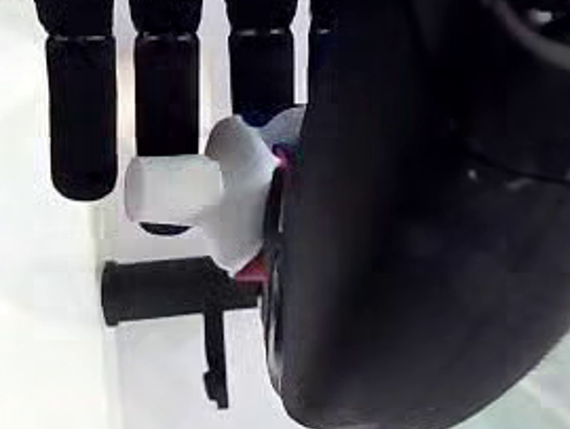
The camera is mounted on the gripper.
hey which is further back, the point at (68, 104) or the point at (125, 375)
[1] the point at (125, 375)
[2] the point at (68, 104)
[1] the point at (125, 375)
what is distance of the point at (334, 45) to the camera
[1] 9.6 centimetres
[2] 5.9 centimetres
[2] 5.9 centimetres
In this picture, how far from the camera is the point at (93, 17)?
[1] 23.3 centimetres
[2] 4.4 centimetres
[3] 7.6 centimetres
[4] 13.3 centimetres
[4] 13.3 centimetres
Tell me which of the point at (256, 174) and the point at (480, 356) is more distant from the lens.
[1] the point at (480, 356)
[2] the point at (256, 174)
[2] the point at (256, 174)
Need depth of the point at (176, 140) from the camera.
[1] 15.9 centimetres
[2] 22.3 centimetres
[1] 15.9 centimetres
